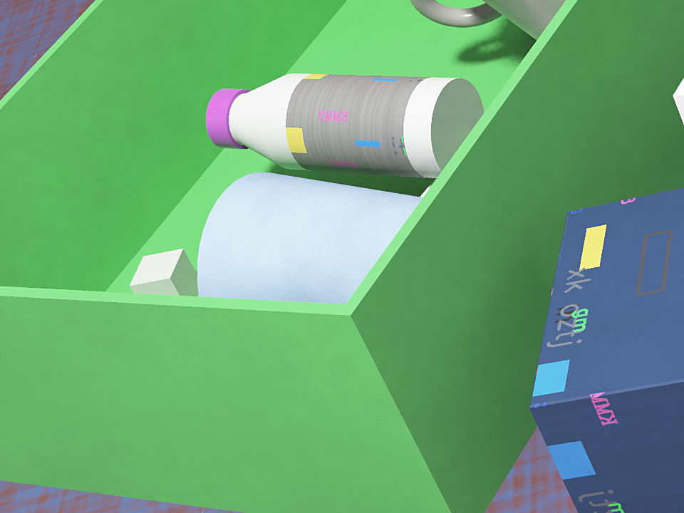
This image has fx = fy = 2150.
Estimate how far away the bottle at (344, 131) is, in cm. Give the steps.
Physical size ≈ 4.6 cm
Opposite edges: (343, 172), (346, 75)
Size in pixels = √((346 - 343)² + (172 - 75)²) = 97 px
Depth = focal length · physical size / size in pixels = 2150 · 4.6 / 97 = 102.0 cm
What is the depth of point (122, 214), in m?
1.111
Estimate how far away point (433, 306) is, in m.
0.825
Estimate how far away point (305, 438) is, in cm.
85.5
